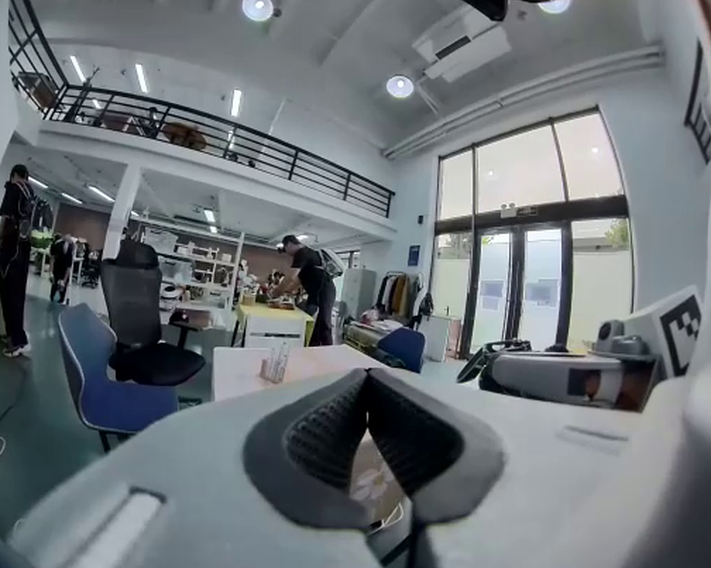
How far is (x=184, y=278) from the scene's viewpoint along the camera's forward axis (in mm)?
2998

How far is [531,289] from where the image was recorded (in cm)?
280.2

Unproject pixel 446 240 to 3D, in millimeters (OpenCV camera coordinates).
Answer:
(1922, -914, 4193)

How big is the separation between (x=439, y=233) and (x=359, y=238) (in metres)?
2.276

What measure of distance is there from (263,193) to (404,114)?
424.9 cm

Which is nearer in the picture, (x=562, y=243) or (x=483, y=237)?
(x=562, y=243)

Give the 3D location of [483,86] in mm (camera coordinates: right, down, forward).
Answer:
(2580, -4025, 2858)

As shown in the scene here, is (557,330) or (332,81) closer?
(557,330)

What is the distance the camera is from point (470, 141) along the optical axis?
12.240 feet

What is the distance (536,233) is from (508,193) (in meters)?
0.934

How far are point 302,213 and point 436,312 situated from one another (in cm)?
332.9

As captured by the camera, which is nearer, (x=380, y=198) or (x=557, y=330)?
(x=557, y=330)

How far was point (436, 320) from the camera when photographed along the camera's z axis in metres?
3.635

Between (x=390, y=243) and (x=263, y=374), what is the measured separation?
15.388ft

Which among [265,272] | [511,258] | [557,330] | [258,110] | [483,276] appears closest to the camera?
[557,330]

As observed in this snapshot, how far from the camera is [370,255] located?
18.305 feet

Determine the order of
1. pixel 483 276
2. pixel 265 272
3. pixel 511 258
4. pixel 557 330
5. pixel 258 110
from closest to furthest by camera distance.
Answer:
pixel 557 330 → pixel 511 258 → pixel 483 276 → pixel 258 110 → pixel 265 272

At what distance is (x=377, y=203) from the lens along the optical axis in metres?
5.001

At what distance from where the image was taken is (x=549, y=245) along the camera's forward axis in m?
2.597

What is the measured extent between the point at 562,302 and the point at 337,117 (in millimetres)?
5766

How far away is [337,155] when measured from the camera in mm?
4446

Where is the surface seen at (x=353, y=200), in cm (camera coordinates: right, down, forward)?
(-6.2, -193.9, 472.3)

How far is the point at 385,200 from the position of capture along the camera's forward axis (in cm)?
511.7
